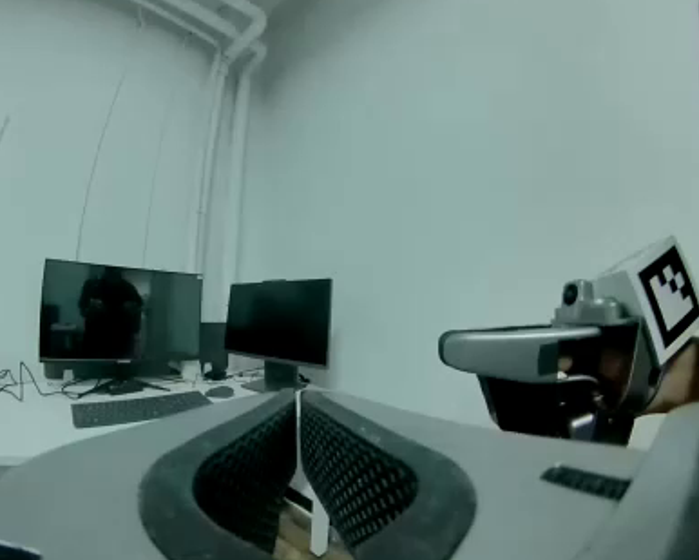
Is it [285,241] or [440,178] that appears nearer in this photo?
[440,178]

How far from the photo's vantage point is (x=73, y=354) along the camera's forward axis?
24.87 inches

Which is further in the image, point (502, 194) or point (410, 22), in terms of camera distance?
point (410, 22)

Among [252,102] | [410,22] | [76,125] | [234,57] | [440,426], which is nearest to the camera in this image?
[440,426]

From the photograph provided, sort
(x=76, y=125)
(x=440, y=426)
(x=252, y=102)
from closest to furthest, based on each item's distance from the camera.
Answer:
(x=440, y=426) < (x=76, y=125) < (x=252, y=102)

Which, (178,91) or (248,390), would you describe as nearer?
(248,390)

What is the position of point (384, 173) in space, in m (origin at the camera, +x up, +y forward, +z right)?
(0.465, 1.160, 0.165)

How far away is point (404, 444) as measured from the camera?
71 millimetres

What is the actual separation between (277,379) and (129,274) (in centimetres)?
73.1

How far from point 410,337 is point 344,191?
0.718m

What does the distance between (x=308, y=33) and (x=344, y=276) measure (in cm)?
180.8

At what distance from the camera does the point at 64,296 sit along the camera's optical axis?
0.622m

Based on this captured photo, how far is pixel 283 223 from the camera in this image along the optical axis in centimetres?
145.9

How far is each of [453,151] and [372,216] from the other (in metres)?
0.423

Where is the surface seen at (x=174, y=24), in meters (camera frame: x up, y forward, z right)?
(1.687, 1.112, -1.053)

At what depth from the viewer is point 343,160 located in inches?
50.47

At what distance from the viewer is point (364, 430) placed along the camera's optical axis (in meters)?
0.081

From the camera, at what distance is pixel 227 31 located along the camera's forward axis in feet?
3.981

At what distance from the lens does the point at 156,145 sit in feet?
3.618

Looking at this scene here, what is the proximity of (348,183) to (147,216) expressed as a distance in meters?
0.999

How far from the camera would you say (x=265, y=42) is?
1.837m

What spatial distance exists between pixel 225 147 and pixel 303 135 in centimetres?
49.1

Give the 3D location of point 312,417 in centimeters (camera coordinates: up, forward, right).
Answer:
(-5.3, 9.9, -1.3)
